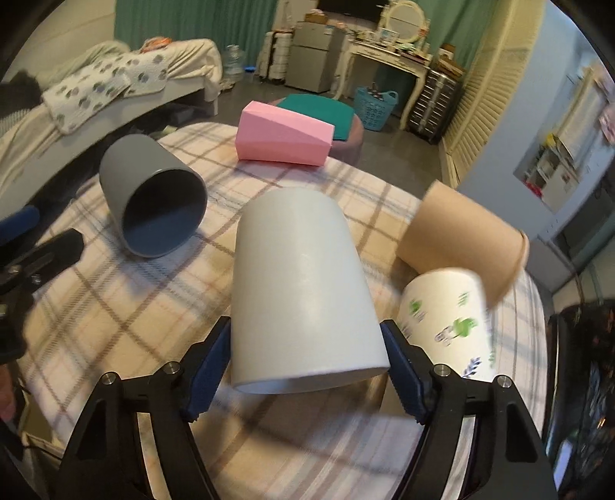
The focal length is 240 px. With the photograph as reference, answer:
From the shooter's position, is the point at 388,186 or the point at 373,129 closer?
the point at 388,186

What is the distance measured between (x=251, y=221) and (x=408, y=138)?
2.160 meters

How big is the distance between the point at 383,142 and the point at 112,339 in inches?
74.03

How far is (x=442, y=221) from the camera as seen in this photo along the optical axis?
0.135 meters

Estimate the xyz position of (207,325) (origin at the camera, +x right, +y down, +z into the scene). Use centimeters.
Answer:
(-6.4, 4.2, 13.7)

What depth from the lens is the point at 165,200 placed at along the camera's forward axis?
0.565 feet

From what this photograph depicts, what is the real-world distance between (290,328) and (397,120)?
8.509 feet

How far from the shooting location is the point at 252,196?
210mm

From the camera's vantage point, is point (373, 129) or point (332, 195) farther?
point (373, 129)

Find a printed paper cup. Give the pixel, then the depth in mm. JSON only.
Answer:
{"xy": [446, 319], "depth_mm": 99}

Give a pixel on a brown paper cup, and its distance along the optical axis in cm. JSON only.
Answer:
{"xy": [465, 246], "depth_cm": 12.7}

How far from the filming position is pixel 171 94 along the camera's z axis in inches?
36.90

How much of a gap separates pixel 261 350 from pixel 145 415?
0.102 meters

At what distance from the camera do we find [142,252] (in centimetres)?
13.8

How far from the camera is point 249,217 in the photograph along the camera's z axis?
119 millimetres

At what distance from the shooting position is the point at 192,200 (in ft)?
0.534

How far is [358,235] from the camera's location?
0.671 ft

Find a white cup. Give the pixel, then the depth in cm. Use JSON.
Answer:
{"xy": [300, 292], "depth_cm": 8.7}

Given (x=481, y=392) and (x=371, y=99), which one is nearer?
(x=481, y=392)

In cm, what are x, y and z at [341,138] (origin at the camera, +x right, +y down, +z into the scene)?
(6.6, -23.5, 41.8)
